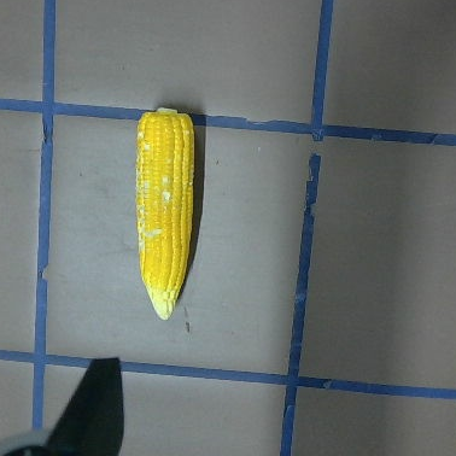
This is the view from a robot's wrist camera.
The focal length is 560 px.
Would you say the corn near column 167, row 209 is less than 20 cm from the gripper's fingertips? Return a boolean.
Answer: False
